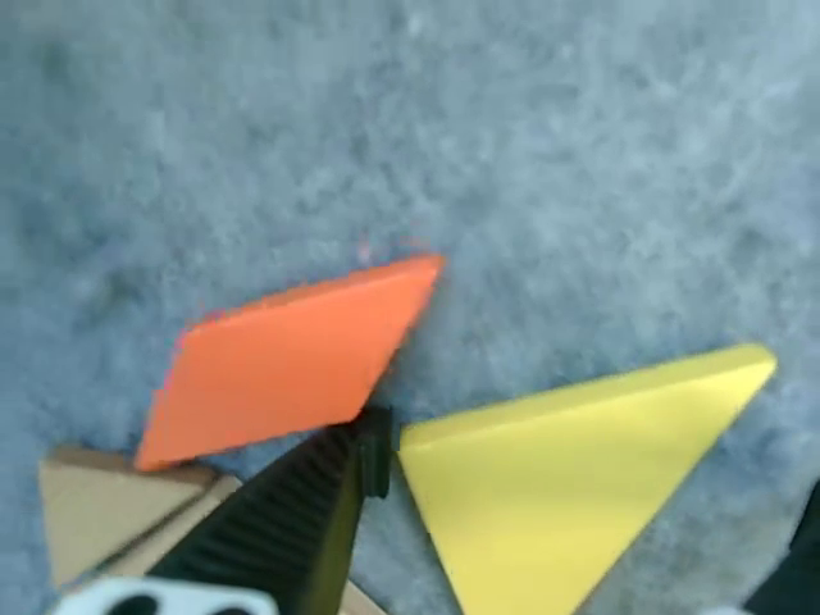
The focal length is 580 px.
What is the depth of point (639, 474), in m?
0.109
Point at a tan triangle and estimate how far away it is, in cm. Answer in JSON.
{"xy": [96, 506], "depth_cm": 11.8}
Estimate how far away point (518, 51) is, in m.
0.089
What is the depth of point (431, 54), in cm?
9.0
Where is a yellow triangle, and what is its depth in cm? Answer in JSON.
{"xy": [577, 449], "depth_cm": 10.7}
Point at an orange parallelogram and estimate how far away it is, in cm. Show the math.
Position in the image: (288, 360)
Edge pixels: (272, 295), (307, 429)
Apparent size = √((307 - 272)² + (429 - 295)²) = 138 px
Physical size ≈ 2.6 cm
Depth = focal length × physical size / apparent size = 580 × 2.6 / 138 = 10.9 cm
